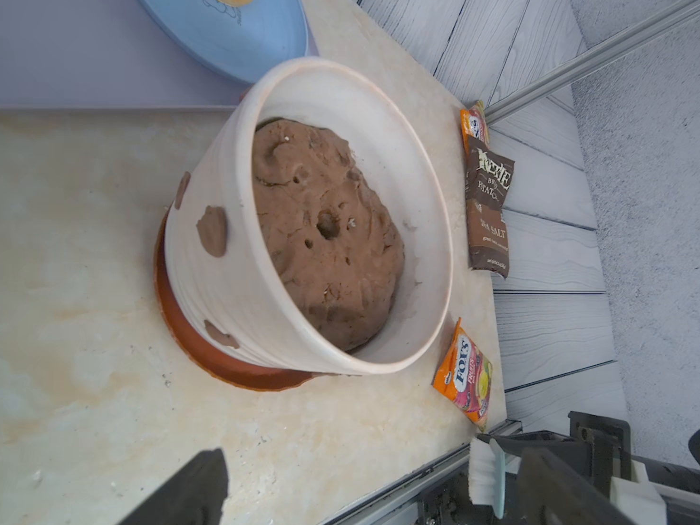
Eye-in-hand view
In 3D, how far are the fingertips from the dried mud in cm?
13.0
